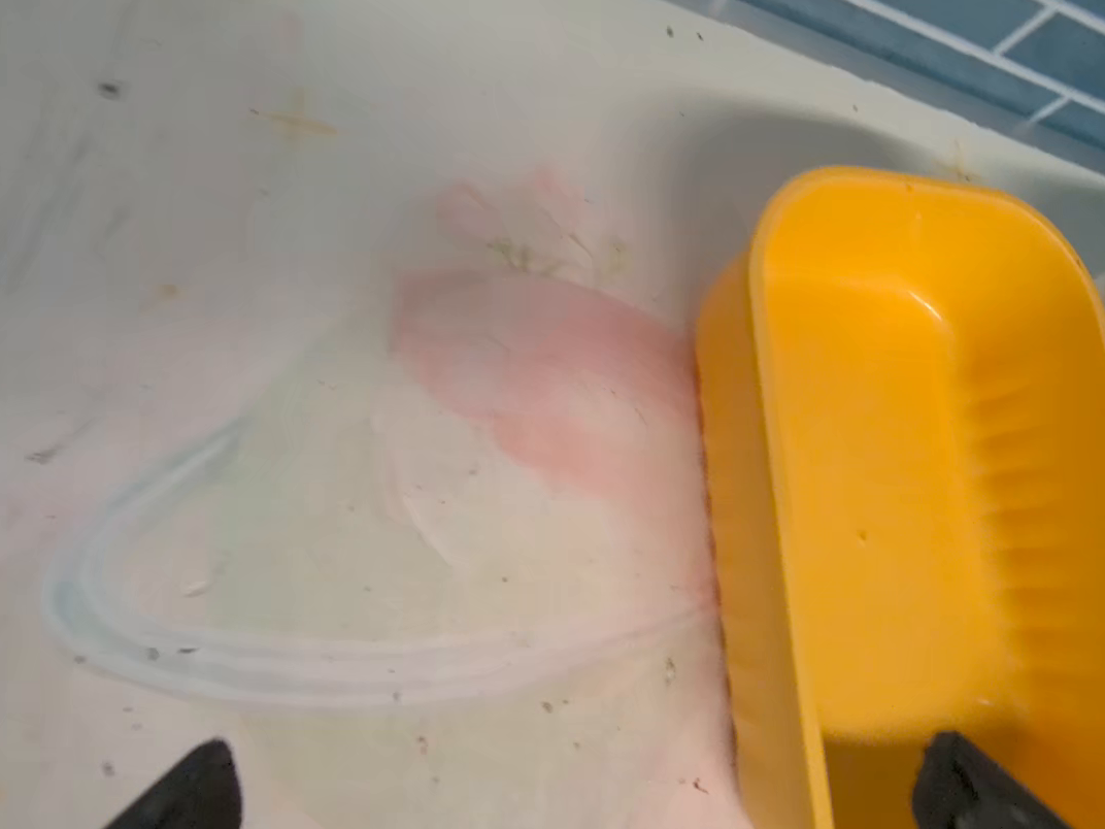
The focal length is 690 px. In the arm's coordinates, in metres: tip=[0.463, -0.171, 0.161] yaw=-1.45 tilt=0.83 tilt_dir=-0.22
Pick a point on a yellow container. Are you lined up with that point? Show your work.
Yellow container: pixel (934, 522)
Going straight down, the gripper lands at: (415, 671)
Offset right in the image ≈ 0.217 m
Offset up in the image ≈ 0.047 m
Image right, in the arm's axes = (cos(yaw), sin(yaw)) = (cos(-1.45), sin(-1.45)) = (0.121, -0.993)
Image up, in the arm's axes = (-sin(yaw), cos(yaw)) = (0.993, 0.121)
Move = offset right × image right + offset up × image up = 0.217 × (0.121, -0.993) + 0.047 × (0.993, 0.121) = (0.073, -0.210) m
New position = tip + move = (0.463, -0.171) + (0.073, -0.210) = (0.536, -0.381) m
Distance to move = √(0.073² + (-0.210)²) = 0.222 m
Lined up (within 0.02 m)? 0.222 ≥ 0.02, so no
